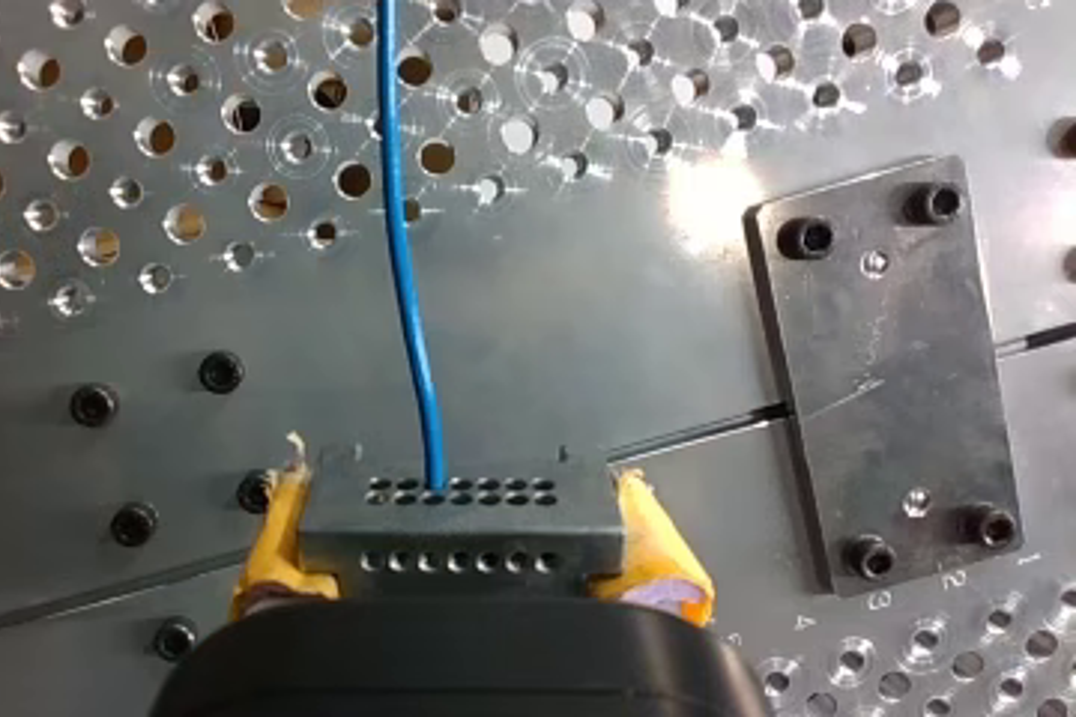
true length of the bolted metal plate - 10.0 cm
the bolted metal plate_width - 5.1 cm
the bolted metal plate depth value - 21.7 cm
